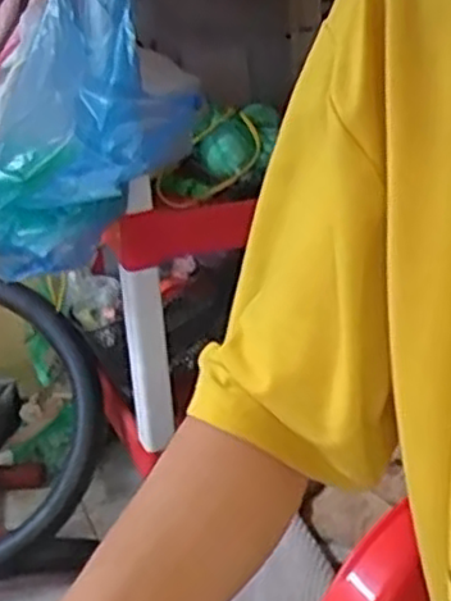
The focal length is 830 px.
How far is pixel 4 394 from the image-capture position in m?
1.411

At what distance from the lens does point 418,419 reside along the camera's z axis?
33.9 cm

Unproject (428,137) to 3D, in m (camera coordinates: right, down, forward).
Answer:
(0.071, -0.057, 0.289)

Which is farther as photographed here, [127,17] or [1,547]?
[1,547]

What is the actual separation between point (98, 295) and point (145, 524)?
108.4cm

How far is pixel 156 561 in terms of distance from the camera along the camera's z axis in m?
0.355

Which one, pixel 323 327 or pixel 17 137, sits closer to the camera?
pixel 323 327

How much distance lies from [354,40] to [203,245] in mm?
831

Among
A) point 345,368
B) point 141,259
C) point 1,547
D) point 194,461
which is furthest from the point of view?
point 1,547

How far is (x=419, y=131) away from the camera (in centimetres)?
28.9

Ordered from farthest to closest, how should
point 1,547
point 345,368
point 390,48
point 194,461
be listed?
point 1,547
point 194,461
point 345,368
point 390,48

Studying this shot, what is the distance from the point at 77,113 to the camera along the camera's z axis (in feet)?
3.058

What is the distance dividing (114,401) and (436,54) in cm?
116.9

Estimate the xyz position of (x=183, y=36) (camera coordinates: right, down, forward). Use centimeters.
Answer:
(-7.9, -50.5, 155.0)

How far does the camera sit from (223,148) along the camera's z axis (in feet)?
3.981

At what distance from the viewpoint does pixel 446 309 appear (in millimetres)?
312

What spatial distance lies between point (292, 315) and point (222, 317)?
3.511 ft

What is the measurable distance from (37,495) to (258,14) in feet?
3.422

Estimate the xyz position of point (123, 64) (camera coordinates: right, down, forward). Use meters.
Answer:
(-0.117, -0.270, 0.928)

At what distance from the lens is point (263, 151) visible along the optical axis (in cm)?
121.3

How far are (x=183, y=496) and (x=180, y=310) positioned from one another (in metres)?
1.051

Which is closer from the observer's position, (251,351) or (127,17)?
(251,351)

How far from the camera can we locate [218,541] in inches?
14.66
